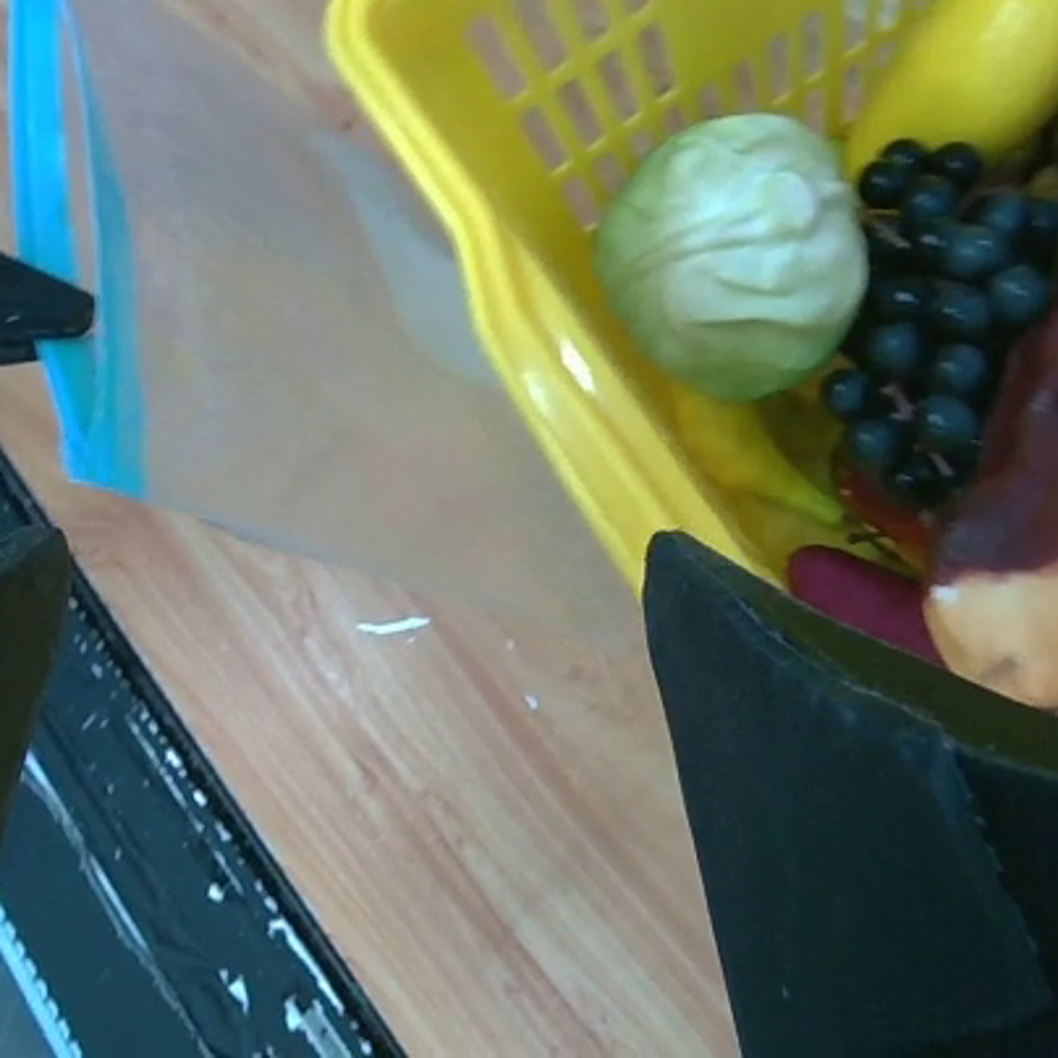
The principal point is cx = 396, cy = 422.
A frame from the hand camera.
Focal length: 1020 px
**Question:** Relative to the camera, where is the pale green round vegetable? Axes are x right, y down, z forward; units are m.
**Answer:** 0.107, -0.054, 0.323

